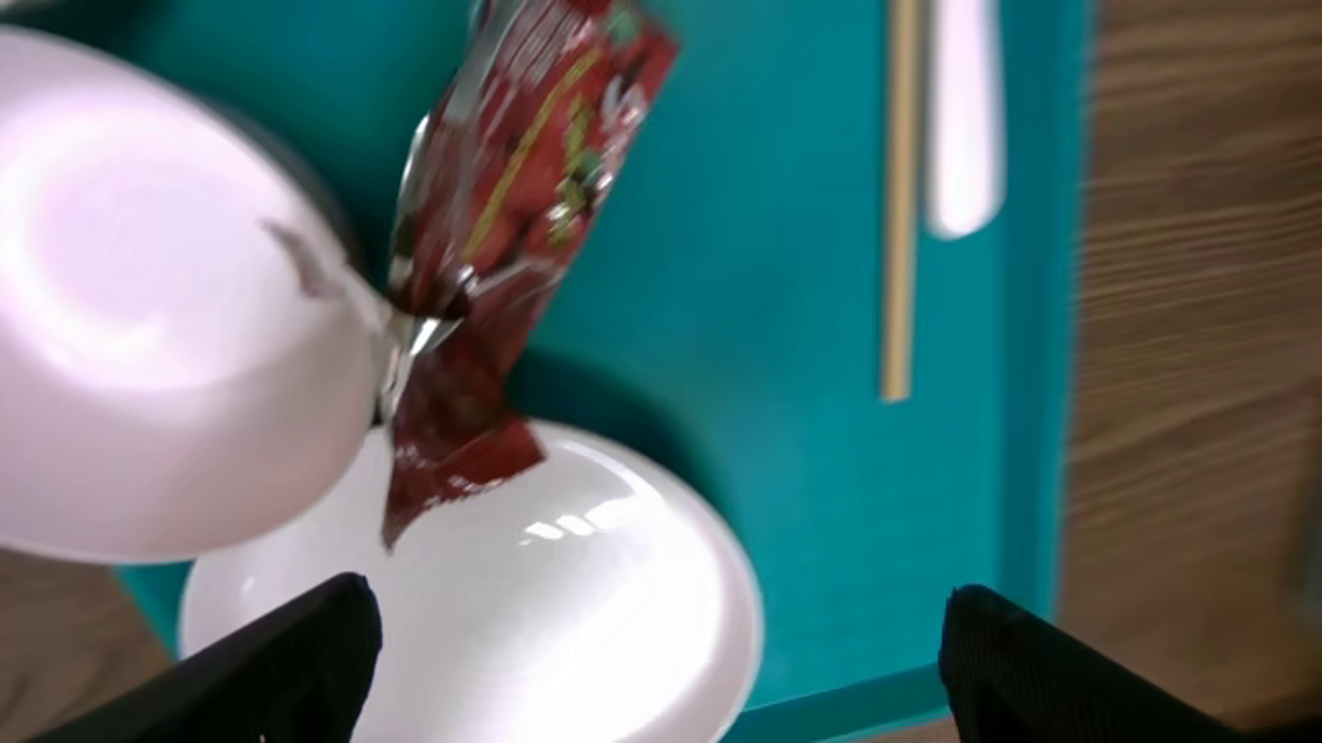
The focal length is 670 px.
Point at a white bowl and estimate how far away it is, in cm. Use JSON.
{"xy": [567, 587], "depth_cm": 23.9}
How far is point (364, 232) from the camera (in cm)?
18.5
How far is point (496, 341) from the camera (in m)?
0.161
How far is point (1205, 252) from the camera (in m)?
0.219
